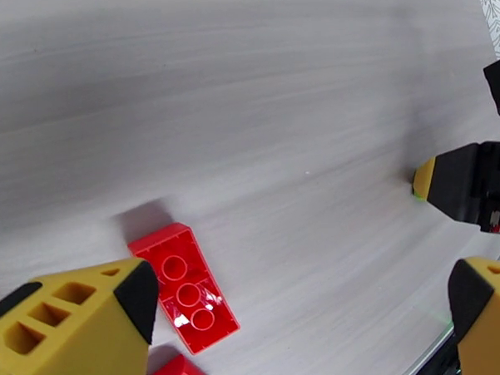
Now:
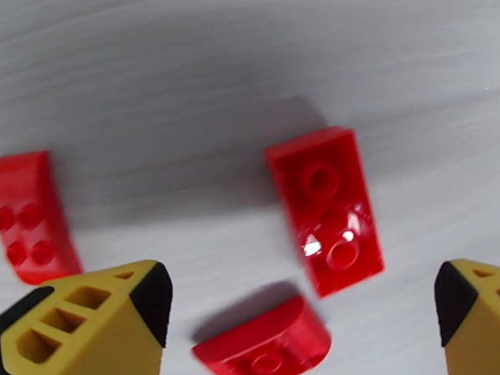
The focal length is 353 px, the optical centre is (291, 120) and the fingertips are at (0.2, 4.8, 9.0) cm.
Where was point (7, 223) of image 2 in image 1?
out of view
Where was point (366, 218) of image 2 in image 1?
[213, 291]
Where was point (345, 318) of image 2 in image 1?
[223, 369]
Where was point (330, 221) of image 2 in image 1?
[186, 296]
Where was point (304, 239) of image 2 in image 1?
[170, 311]
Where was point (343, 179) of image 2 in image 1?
[188, 264]
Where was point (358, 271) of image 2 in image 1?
[219, 330]
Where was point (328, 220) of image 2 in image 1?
[184, 295]
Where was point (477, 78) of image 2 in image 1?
[292, 167]
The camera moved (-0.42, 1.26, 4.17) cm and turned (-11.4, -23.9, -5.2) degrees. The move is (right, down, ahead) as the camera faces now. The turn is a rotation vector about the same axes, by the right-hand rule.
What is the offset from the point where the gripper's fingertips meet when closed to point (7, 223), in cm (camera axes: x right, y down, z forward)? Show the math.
Match in image 1: out of view, so can't triangulate
Estimated depth ~ 9.5 cm
Right of the camera ~ -11.1 cm
Down from the camera ~ 4.0 cm
Offset = (right, down, depth) - fingertips = (-11.1, 4.0, 9.5) - (0.2, 4.8, 9.0) = (-11.3, -0.8, 0.5) cm
Between the fingers? no
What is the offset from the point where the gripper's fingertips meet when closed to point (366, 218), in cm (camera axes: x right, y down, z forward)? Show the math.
Match in image 1: (213, 291)
Lens distortion: too large to triangulate
Estimated depth ~ 12.8 cm
Right of the camera ~ 2.9 cm
Down from the camera ~ 3.7 cm
Offset = (right, down, depth) - fingertips = (2.9, 3.7, 12.8) - (0.2, 4.8, 9.0) = (2.7, -1.1, 3.8) cm
Between the fingers? no
